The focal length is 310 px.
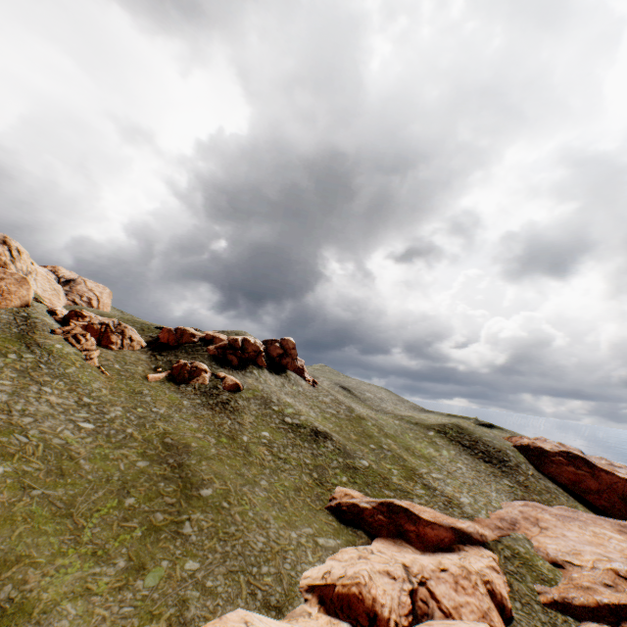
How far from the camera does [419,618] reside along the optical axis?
907 inches

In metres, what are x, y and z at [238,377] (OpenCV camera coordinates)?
(-13.21, 11.31, 55.25)

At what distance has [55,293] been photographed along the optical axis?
70.8 m

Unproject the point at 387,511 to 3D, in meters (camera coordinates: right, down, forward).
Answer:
(7.91, 21.22, 33.53)

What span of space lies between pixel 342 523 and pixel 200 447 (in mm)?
17479

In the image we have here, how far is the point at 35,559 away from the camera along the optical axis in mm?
19172

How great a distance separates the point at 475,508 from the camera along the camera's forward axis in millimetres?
40844

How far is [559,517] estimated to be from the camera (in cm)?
4291

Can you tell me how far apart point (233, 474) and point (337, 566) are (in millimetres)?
13487

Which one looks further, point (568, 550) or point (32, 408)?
point (568, 550)

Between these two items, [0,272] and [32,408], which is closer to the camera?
[32,408]

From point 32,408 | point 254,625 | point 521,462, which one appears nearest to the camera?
point 254,625

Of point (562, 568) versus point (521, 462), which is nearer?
point (562, 568)

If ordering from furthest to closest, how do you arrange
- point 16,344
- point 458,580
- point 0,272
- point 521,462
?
point 521,462
point 0,272
point 16,344
point 458,580

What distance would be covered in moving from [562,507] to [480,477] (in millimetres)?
11206

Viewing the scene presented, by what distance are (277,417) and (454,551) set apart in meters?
26.9

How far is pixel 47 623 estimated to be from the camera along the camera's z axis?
54.3 feet

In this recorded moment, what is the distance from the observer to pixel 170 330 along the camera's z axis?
63562mm

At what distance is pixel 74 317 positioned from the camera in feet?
173

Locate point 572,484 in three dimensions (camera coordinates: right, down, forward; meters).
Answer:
(48.04, 31.70, 58.12)

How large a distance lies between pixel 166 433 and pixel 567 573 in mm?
45613

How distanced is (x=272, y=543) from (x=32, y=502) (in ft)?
59.2

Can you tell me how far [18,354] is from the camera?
37.3m
